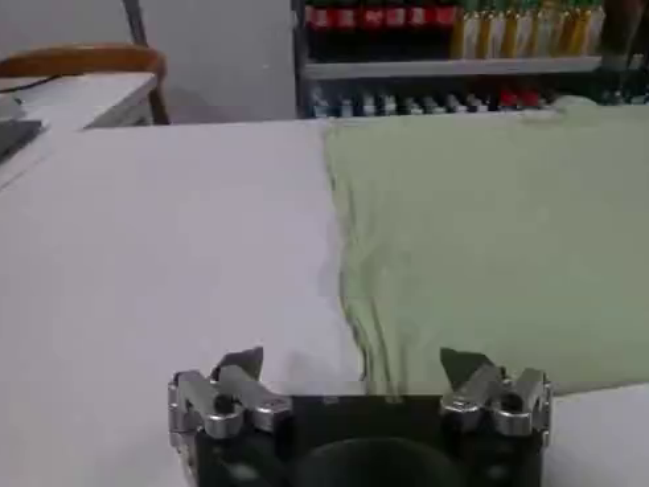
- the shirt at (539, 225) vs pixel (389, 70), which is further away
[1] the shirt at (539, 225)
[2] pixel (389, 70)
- 2
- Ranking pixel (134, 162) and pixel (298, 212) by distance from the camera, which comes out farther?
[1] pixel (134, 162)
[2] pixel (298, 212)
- 1
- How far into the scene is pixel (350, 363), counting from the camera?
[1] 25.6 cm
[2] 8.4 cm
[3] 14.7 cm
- 1
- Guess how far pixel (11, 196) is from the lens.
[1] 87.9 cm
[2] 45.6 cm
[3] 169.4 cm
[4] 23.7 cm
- 2
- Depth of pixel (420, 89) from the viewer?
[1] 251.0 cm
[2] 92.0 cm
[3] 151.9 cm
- 3
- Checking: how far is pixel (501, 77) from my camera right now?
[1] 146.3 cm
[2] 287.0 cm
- 1
